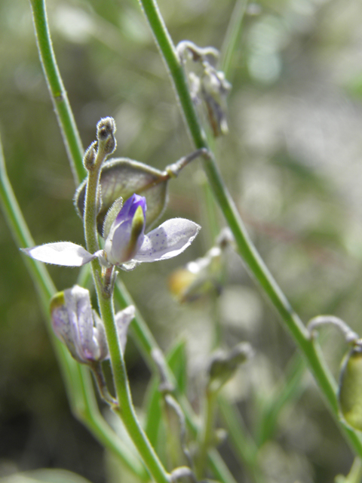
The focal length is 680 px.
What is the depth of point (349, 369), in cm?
5.6
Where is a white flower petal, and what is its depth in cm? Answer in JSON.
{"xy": [60, 253], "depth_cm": 4.4}
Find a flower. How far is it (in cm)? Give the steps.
Position in the image: (124, 240)
Opposite edges: (28, 255), (200, 226)
Span in the image = sqrt((200 - 28)^2 + (255 - 226)^2) = 174 px
True span: about 1.2 cm
Depth = focal length * true span / span in the image = 680 * 1.2 / 174 = 4.7 cm
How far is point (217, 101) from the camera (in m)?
0.062
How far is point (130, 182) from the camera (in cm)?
5.4
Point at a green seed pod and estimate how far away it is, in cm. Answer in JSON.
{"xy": [126, 186], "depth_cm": 5.4}
